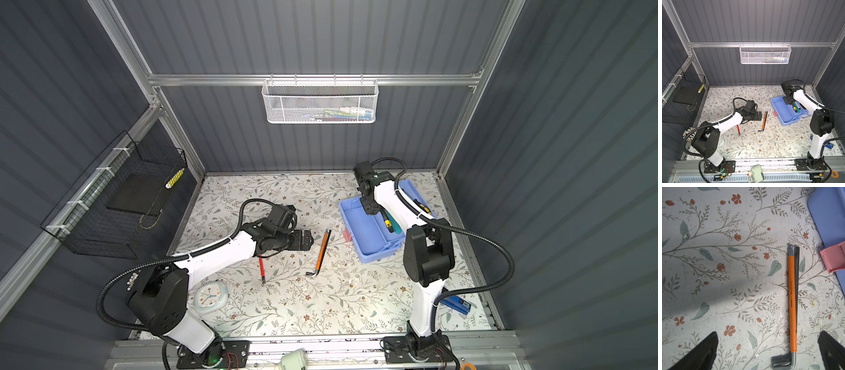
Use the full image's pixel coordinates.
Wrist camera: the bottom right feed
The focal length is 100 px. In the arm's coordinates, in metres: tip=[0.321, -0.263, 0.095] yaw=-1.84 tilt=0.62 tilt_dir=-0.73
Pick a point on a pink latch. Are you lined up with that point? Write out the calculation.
Pink latch: at (838, 258)
Spot straight below the gripper: (752, 315)
Error right in the picture ≈ 0.158 m
Error up in the picture ≈ 0.094 m
Picture right, in the arm's axes = (cos(yaw), sin(yaw)) = (cos(-1.84), sin(-1.84)) = (-0.266, -0.964)
Picture up, in the arm's axes = (-sin(yaw), cos(yaw)) = (0.964, -0.266)
Move = error right × picture right + error up × picture up = 0.158 × (-0.266, -0.964) + 0.094 × (0.964, -0.266) = (0.049, -0.177) m
Target = tip + move = (0.321, -0.263) + (0.049, -0.177) = (0.370, -0.440) m
Distance to move = √(0.049² + (-0.177)²) = 0.184 m
Lined up (within 0.02 m)? 0.184 ≥ 0.02, so no
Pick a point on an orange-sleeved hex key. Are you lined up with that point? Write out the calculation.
Orange-sleeved hex key: at (792, 297)
Spot straight below the gripper: (752, 315)
Error right in the picture ≈ 0.069 m
Error up in the picture ≈ 0.026 m
Picture right, in the arm's axes = (cos(yaw), sin(yaw)) = (cos(-1.84), sin(-1.84)) = (-0.266, -0.964)
Picture up, in the arm's axes = (-sin(yaw), cos(yaw)) = (0.964, -0.266)
Move = error right × picture right + error up × picture up = 0.069 × (-0.266, -0.964) + 0.026 × (0.964, -0.266) = (0.007, -0.073) m
Target = tip + move = (0.321, -0.263) + (0.007, -0.073) = (0.328, -0.336) m
Distance to move = √(0.007² + (-0.073)²) = 0.073 m
Lined up (within 0.02 m)? 0.073 ≥ 0.02, so no
